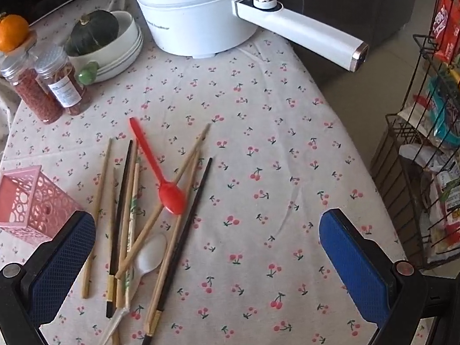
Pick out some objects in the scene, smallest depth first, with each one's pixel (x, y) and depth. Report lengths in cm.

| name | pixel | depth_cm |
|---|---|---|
| wooden chopstick | [122, 268] | 25.9 |
| black chopstick | [113, 266] | 27.4 |
| red spoon | [172, 197] | 30.5 |
| wooden chopstick | [96, 206] | 33.1 |
| glass jar | [17, 67] | 34.1 |
| wooden chopstick | [132, 184] | 34.2 |
| glass jar | [54, 68] | 36.4 |
| dark green pumpkin | [95, 30] | 43.2 |

